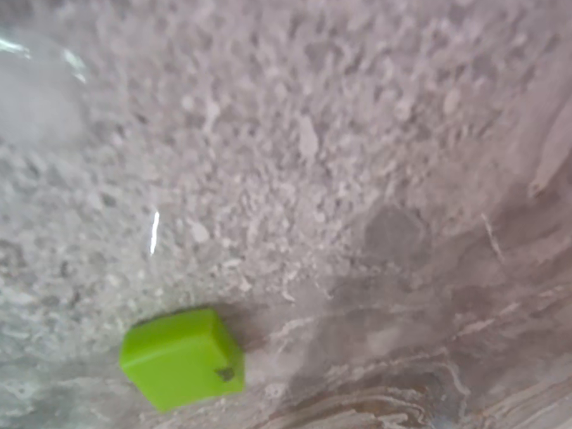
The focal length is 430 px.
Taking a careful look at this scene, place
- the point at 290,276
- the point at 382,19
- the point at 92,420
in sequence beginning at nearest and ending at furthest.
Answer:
the point at 382,19 < the point at 290,276 < the point at 92,420

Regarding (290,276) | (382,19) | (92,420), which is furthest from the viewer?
(92,420)

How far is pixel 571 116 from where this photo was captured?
6.2 centimetres

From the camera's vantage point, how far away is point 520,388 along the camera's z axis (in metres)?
0.109

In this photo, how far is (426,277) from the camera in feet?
0.262

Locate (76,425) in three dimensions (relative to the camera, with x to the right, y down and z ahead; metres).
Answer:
(-0.049, 0.047, 0.099)

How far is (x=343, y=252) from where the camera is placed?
7.4 cm

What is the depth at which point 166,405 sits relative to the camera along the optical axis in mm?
84

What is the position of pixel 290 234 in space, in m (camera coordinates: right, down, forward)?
(0.001, 0.003, 0.071)

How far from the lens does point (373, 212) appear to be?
7.0 centimetres

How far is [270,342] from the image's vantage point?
0.286 feet

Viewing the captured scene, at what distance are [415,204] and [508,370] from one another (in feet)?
0.208

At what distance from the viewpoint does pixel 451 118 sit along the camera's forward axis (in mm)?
61

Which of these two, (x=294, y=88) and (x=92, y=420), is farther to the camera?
(x=92, y=420)

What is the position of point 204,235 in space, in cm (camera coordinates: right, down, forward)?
(-1.3, 0.4, 7.0)

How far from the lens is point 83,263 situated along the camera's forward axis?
7.1 centimetres

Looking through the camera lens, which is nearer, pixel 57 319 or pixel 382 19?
pixel 382 19

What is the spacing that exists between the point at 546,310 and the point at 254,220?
0.225 ft

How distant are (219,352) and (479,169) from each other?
53 millimetres

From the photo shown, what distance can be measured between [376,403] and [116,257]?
74mm

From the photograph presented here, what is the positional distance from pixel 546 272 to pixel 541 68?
1.65 inches

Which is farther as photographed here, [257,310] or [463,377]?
[463,377]

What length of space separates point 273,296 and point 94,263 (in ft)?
0.100
